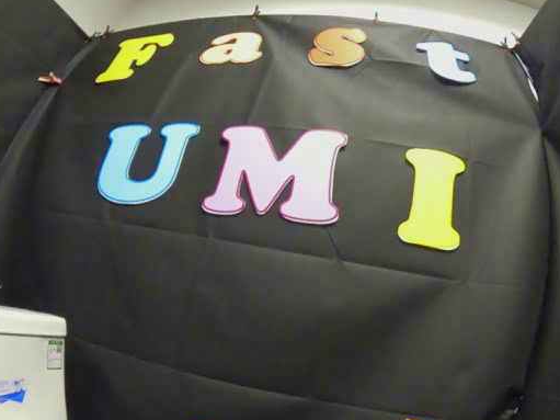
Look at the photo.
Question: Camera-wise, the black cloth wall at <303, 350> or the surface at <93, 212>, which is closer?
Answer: The black cloth wall at <303, 350>, it seems.

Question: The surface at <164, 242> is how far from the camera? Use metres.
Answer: Roughly 0.954 m.

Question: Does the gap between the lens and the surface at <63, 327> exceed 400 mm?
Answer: Yes

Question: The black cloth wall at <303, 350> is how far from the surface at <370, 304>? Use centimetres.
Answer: Approximately 19.9 cm.

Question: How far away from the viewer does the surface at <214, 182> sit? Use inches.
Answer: 40.3 in from the camera.

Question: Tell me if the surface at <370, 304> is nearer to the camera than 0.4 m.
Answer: No

